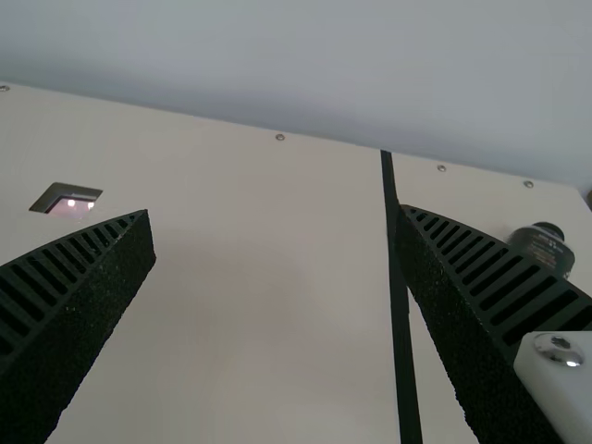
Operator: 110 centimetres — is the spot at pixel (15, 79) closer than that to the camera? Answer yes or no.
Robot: yes
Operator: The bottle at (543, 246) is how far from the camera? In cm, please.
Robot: Close to 37.6 centimetres.
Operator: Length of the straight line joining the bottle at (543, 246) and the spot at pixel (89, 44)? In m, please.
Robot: Around 0.687 metres, point to point.
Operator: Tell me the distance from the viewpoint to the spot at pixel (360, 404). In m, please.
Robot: Roughly 0.307 metres.
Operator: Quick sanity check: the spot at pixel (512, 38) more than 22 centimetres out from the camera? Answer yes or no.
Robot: yes
